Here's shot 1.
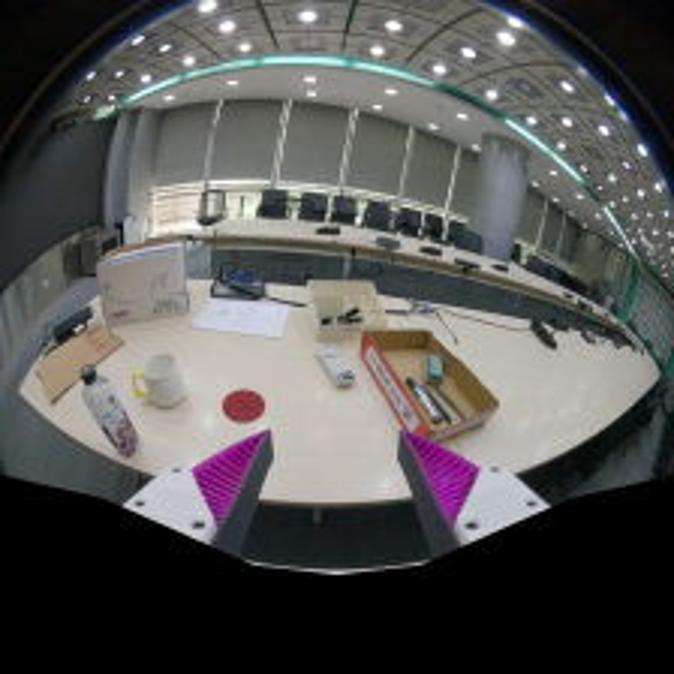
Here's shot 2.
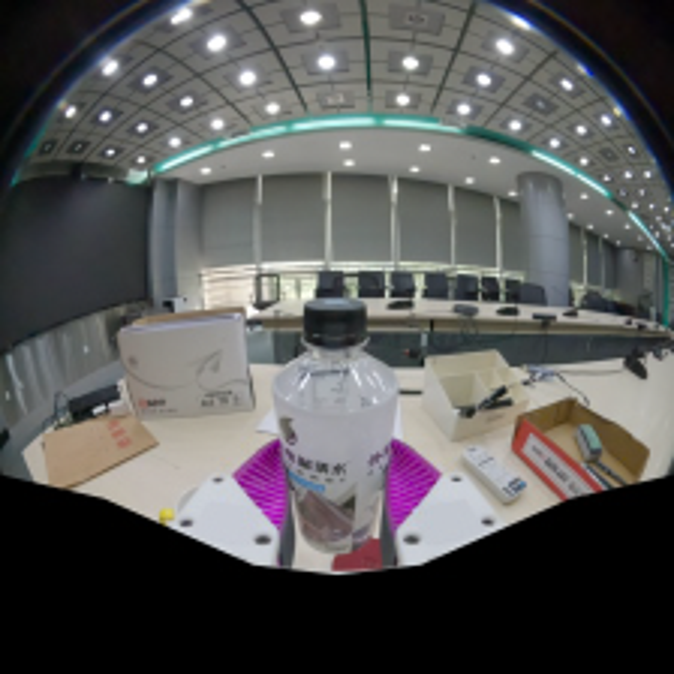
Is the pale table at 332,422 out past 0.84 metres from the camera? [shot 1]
No
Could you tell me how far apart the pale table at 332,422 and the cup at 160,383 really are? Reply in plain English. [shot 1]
It comes to 0.354 metres.
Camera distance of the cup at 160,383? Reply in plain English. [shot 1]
Roughly 0.415 metres from the viewpoint.
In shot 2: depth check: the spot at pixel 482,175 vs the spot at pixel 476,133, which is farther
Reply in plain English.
The spot at pixel 482,175.
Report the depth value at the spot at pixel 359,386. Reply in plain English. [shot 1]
Looks like 0.617 metres.
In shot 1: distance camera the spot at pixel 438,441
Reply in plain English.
The camera is 0.493 metres from the spot at pixel 438,441.
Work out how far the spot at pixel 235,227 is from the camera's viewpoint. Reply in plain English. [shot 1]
The depth is 2.077 metres.
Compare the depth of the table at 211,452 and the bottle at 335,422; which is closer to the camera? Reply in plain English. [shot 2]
Looks like the bottle.
